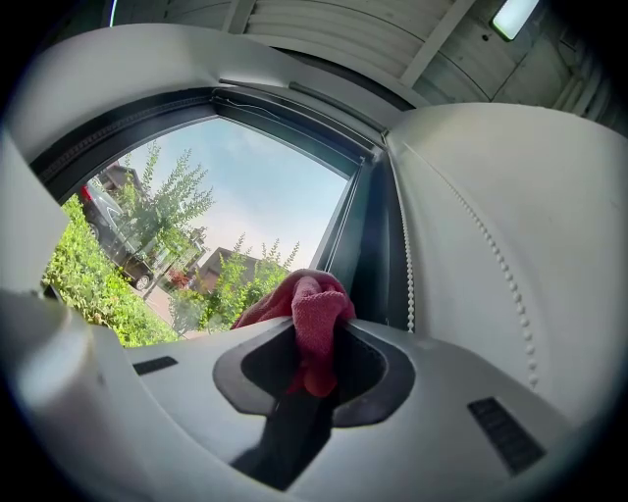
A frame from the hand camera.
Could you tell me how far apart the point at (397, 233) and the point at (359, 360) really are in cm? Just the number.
15.4
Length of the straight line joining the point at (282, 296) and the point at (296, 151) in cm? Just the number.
57.2
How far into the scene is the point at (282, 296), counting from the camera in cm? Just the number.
11.5
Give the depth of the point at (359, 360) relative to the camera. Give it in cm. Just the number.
7.0
